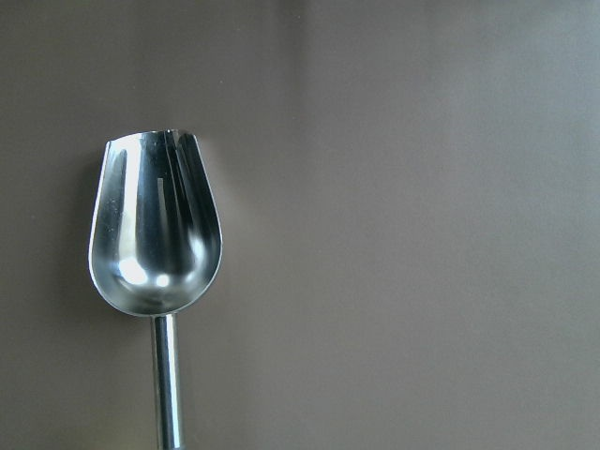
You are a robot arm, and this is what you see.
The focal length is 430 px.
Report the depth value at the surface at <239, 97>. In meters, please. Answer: It's about 0.357 m away.
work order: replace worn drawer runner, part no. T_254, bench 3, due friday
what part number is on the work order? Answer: T_254
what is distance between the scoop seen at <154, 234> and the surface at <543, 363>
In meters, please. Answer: My estimate is 0.330 m.
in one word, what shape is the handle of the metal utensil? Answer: cylindrical
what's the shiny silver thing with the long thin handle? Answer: a metal scoop
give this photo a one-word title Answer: scoop
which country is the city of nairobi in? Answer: nairobi is in kenya.
